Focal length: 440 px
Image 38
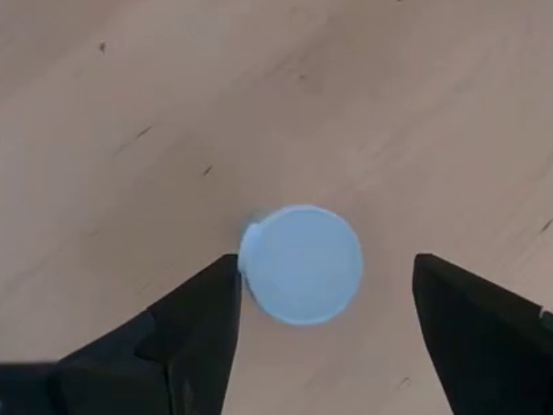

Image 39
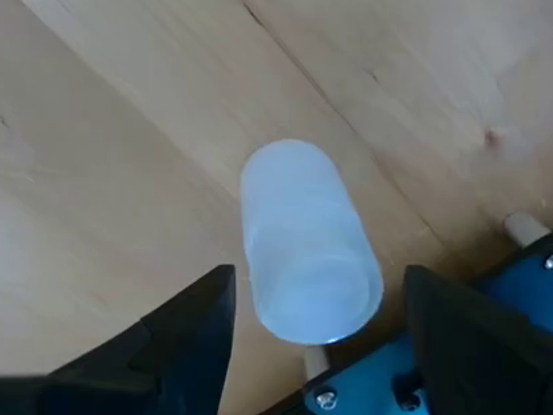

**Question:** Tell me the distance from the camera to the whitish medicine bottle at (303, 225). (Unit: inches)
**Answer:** Roughly 4.3 in from the viewpoint.

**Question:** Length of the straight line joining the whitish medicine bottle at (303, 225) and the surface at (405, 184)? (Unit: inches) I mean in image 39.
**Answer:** Close to 2.6 in.

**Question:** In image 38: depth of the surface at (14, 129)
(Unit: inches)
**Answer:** That's 5.7 in.

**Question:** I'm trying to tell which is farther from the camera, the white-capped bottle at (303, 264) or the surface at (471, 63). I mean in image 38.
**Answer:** Farther: the surface at (471, 63)

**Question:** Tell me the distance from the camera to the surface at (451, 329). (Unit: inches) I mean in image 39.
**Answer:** It's 3.3 in away.

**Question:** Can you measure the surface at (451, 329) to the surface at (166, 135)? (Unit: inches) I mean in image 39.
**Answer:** About 4.0 in, straight-line.

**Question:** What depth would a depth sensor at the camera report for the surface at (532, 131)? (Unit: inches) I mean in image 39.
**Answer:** 6.0 in.

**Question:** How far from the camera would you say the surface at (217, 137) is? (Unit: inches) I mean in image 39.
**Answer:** The camera is 5.7 in from the surface at (217, 137).

